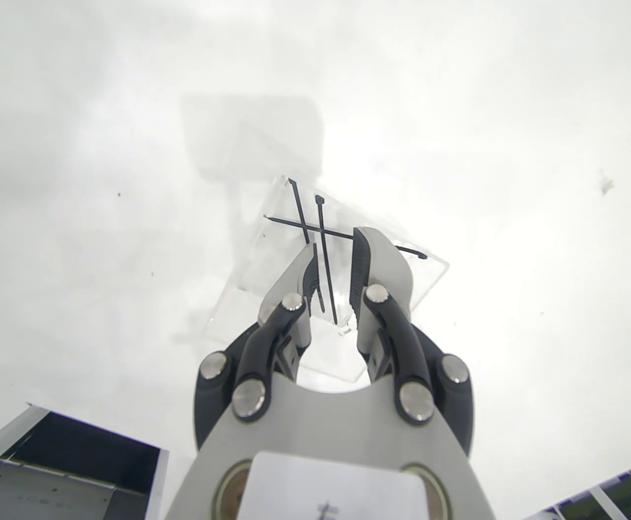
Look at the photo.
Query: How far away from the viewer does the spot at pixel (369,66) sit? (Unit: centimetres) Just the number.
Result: 11.1
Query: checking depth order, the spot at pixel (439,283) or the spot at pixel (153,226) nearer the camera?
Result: spot at pixel (153,226)
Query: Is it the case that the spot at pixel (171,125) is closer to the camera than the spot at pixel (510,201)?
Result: yes
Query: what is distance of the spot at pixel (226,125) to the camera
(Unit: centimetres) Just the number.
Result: 11.4
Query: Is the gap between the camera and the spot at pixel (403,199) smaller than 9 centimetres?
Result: no
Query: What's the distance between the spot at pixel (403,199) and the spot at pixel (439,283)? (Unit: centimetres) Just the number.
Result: 7.3
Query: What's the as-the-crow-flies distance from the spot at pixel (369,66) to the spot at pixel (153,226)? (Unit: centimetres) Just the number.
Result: 14.9
